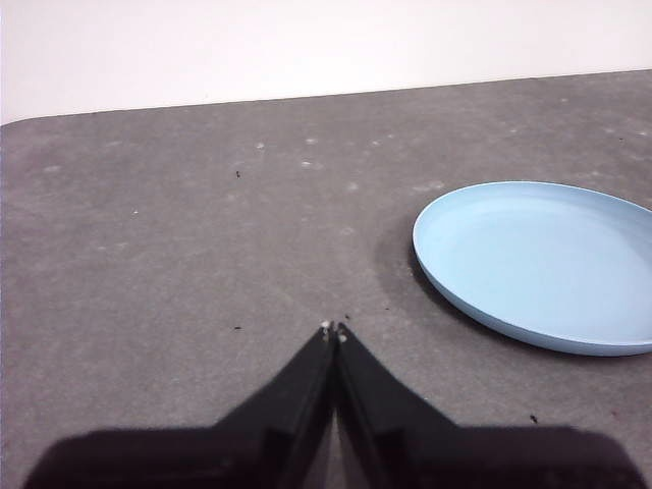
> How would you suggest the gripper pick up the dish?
Pinch it by the rim
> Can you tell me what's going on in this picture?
A dark gripper is poised over a mottled grey-brown surface with a light blue plate resting on the right side and a pale background behind.
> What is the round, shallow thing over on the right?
A light blue plate
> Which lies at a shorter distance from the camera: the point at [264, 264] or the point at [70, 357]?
The point at [70, 357] is the nearer one.
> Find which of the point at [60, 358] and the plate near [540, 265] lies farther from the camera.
The plate near [540, 265] is farther.
